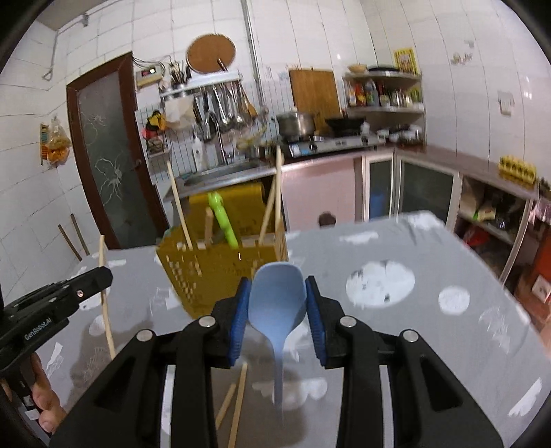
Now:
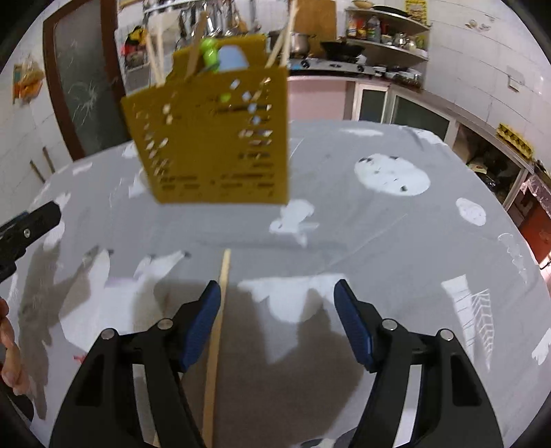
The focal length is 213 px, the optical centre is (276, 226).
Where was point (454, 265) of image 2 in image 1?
hidden
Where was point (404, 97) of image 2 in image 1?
[409, 161]
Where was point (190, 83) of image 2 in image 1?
[208, 252]
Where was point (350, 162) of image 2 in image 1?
[343, 278]
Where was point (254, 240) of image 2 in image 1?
[264, 355]
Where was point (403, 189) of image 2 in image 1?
[386, 298]
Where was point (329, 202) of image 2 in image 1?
hidden
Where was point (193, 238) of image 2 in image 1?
hidden
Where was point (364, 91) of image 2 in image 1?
[371, 165]
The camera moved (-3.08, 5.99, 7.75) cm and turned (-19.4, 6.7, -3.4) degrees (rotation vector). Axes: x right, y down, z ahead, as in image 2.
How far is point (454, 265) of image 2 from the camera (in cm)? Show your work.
Match in image 1: hidden, so can't triangulate
Depth ≈ 14.6 cm
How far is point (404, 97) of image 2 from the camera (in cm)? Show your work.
Match in image 1: (409, 161)
Lens distortion: too large to triangulate
Depth ≈ 101.6 cm
